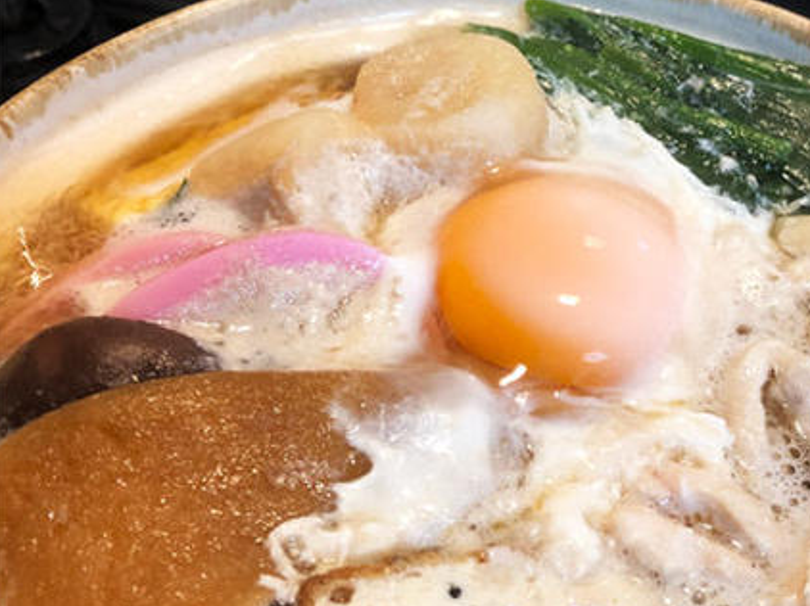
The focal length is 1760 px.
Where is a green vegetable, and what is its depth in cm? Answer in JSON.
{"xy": [720, 110], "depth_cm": 32.7}
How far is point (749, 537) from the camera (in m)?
0.255
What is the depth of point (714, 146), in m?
0.318
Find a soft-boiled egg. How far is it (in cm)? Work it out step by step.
Pixel: (563, 277)
Endpoints: (440, 257), (682, 296)
Size in the image = √((682 - 440)² + (296 - 257)²) = 245 px
Physical size ≈ 4.0 cm
Distance from the camera = focal length · physical size / size in the image = 1760 · 4.0 / 245 = 28.7 cm
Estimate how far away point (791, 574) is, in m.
0.253
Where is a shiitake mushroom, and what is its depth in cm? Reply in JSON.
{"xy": [87, 365], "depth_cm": 26.1}
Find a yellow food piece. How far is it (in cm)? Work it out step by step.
Pixel: (452, 98)
Endpoints: (356, 85), (546, 112)
Size in the image = √((546 - 356)² + (112 - 85)²) = 192 px
Physical size ≈ 3.4 cm
Distance from the camera = focal length · physical size / size in the image = 1760 · 3.4 / 192 = 31.2 cm
